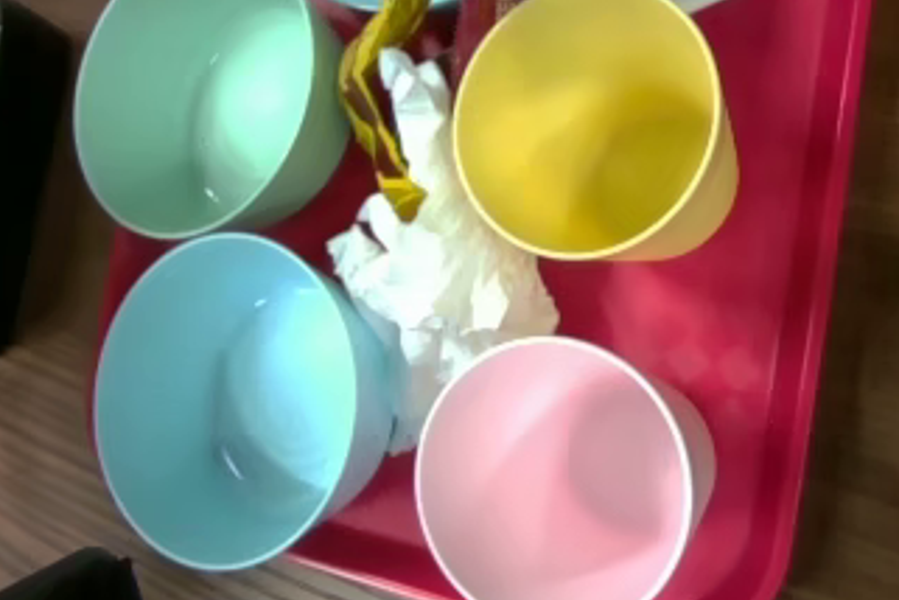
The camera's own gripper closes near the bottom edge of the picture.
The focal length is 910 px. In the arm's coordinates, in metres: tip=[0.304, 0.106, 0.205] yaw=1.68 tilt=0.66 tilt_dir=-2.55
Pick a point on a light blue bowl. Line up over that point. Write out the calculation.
Light blue bowl: pixel (242, 374)
Where the gripper would land: (779, 466)
Offset right in the image ≈ -0.219 m
Offset up in the image ≈ 0.030 m
Image right, in the arm's axes = (cos(yaw), sin(yaw)) = (cos(1.68), sin(1.68)) = (-0.109, 0.994)
Image up, in the arm's axes = (-sin(yaw), cos(yaw)) = (-0.994, -0.109)
Move = offset right * image right + offset up * image up = -0.219 * (-0.109, 0.994) + 0.030 * (-0.994, -0.109) = (-0.006, -0.221) m
New position = tip + move = (0.304, 0.106) + (-0.006, -0.221) = (0.298, -0.115) m
Length of the move = sqrt((-0.006)^2 + (-0.221)^2) = 0.221 m
Lined up to begin with (within 0.02 m)? 0.221 >= 0.02, so no
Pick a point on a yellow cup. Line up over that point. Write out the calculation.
Yellow cup: pixel (597, 150)
Where the gripper would land: (779, 466)
Offset right in the image ≈ -0.057 m
Offset up in the image ≈ 0.104 m
Image right, in the arm's axes = (cos(yaw), sin(yaw)) = (cos(1.68), sin(1.68)) = (-0.109, 0.994)
Image up, in the arm's axes = (-sin(yaw), cos(yaw)) = (-0.994, -0.109)
Move = offset right * image right + offset up * image up = -0.057 * (-0.109, 0.994) + 0.104 * (-0.994, -0.109) = (-0.097, -0.068) m
New position = tip + move = (0.304, 0.106) + (-0.097, -0.068) = (0.207, 0.038) m
Length of the move = sqrt((-0.097)^2 + (-0.068)^2) = 0.118 m
Lined up to begin with (within 0.02 m)? 0.118 >= 0.02, so no
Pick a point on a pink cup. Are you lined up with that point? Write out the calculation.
Pink cup: pixel (564, 447)
Where the gripper would land: (779, 466)
Offset right in the image ≈ -0.071 m
Offset up in the image ≈ 0.004 m
Image right, in the arm's axes = (cos(yaw), sin(yaw)) = (cos(1.68), sin(1.68)) = (-0.109, 0.994)
Image up, in the arm's axes = (-sin(yaw), cos(yaw)) = (-0.994, -0.109)
Move = offset right * image right + offset up * image up = -0.071 * (-0.109, 0.994) + 0.004 * (-0.994, -0.109) = (0.004, -0.071) m
New position = tip + move = (0.304, 0.106) + (0.004, -0.071) = (0.308, 0.035) m
Length of the move = sqrt(0.004^2 + (-0.071)^2) = 0.071 m
Lined up (within 0.02 m)? 0.071 >= 0.02, so no
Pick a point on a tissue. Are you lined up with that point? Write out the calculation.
Tissue: pixel (441, 281)
Where the gripper would land: (779, 466)
Offset right in the image ≈ -0.101 m
Offset up in the image ≈ 0.057 m
Image right, in the arm's axes = (cos(yaw), sin(yaw)) = (cos(1.68), sin(1.68)) = (-0.109, 0.994)
Image up, in the arm's axes = (-sin(yaw), cos(yaw)) = (-0.994, -0.109)
Move = offset right * image right + offset up * image up = -0.101 * (-0.109, 0.994) + 0.057 * (-0.994, -0.109) = (-0.046, -0.107) m
New position = tip + move = (0.304, 0.106) + (-0.046, -0.107) = (0.258, -0.001) m
Length of the move = sqrt((-0.046)^2 + (-0.107)^2) = 0.116 m
Lined up (within 0.02 m)? 0.116 >= 0.02, so no
